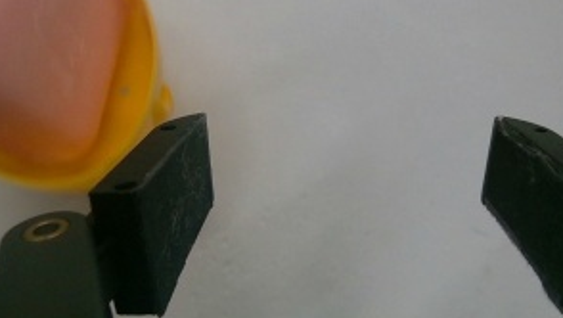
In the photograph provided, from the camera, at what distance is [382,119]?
203 mm

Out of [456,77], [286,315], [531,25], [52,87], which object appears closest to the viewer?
[52,87]

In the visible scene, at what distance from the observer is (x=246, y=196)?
0.181 meters

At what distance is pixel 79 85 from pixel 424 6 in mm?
198

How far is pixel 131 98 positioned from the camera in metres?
0.169

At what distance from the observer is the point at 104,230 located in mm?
79

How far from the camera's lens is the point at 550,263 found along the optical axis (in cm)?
7.8

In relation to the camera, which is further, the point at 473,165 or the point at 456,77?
the point at 456,77

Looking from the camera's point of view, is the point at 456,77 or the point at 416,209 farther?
the point at 456,77

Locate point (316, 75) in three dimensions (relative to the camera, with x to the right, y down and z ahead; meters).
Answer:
(0.019, -0.043, 0.215)

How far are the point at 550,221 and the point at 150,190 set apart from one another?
78 millimetres

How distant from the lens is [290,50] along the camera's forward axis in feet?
0.733

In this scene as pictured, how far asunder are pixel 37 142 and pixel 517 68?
0.233m

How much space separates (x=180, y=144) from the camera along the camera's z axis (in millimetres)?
95

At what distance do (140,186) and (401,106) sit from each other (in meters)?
0.159

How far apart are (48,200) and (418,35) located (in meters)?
0.203

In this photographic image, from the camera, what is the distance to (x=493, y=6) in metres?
0.250

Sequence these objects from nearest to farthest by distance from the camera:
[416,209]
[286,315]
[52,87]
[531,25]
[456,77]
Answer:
[52,87] < [286,315] < [416,209] < [456,77] < [531,25]

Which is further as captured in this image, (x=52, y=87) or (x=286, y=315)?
(x=286, y=315)

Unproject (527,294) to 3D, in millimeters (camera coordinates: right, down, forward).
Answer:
(101, 56, 162)

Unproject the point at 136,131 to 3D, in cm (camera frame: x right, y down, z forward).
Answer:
(-5.0, -1.0, 15.0)

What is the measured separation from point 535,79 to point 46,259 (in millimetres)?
243

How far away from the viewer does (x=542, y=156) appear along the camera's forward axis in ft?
0.269
